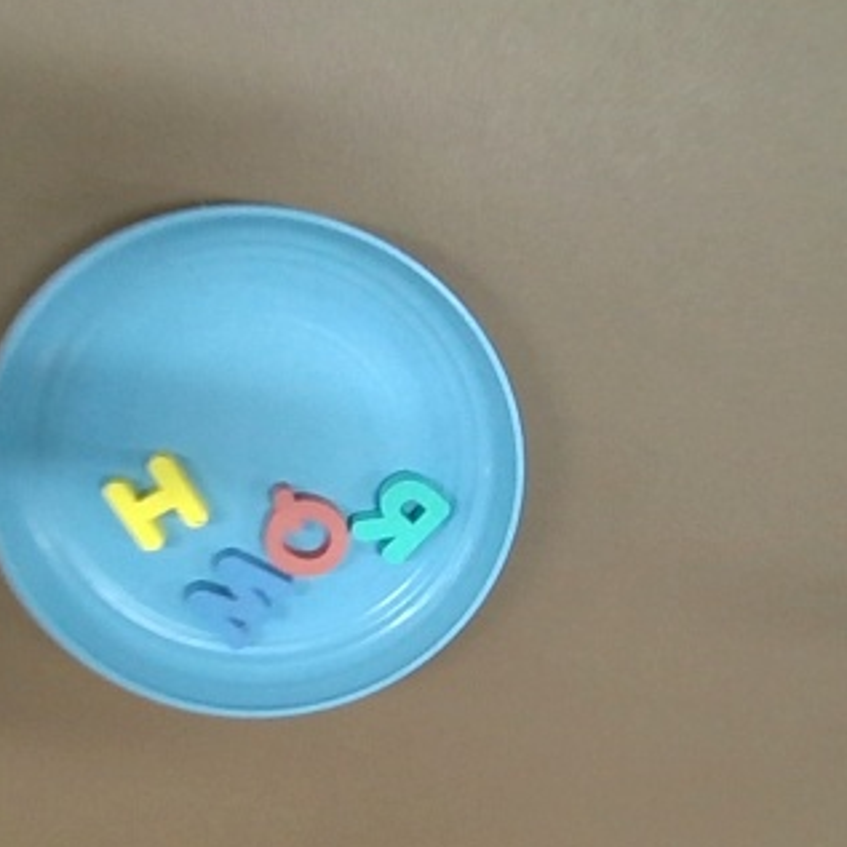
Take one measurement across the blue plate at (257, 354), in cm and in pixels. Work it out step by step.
Real size ≈ 19.3 cm
Edges: (248, 207), (248, 714)
Apparent size = 714 - 207 = 507 px
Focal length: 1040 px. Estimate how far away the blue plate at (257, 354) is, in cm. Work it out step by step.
Depth = focal length × real size / apparent size = 1040 × 19.3 / 507 = 39.6 cm
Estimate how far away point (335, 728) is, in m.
0.442
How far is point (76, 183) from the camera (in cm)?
35.0
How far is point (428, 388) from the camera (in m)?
0.379
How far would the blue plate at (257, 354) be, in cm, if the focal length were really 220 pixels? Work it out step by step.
Depth = focal length × real size / apparent size = 220 × 19.3 / 507 = 8.4 cm
